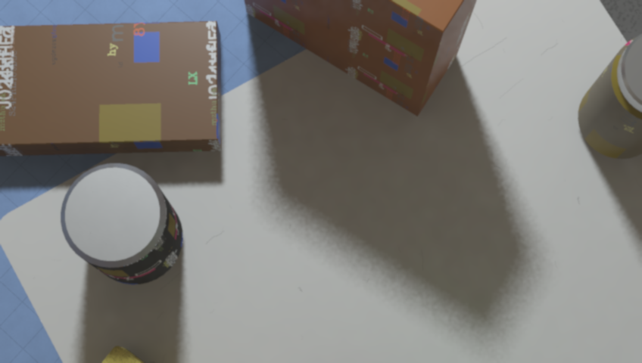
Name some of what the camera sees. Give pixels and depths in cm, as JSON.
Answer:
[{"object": "can", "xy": [122, 224], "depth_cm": 83.0}]

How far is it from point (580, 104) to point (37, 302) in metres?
0.45

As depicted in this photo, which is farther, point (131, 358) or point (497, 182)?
point (497, 182)

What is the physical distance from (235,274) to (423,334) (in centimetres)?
15.3

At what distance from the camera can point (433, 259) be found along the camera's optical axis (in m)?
0.94

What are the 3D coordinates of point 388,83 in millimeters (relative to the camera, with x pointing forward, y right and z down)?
(923, 52, -76)

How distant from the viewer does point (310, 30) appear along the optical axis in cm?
91.8

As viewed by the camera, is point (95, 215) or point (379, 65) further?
point (379, 65)

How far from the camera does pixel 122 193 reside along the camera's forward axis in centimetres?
83.4

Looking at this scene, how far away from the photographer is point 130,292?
3.054ft

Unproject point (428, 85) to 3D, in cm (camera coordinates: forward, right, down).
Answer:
(87.6, 7.8, -7.1)

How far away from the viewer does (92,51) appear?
3.054 feet

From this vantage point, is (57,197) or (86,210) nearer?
(86,210)

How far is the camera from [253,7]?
0.95 m

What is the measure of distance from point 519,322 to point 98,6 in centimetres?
42.2

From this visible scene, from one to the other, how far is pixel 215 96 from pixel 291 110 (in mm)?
69

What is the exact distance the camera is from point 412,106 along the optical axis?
93.9 centimetres

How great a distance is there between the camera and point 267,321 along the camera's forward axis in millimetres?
926
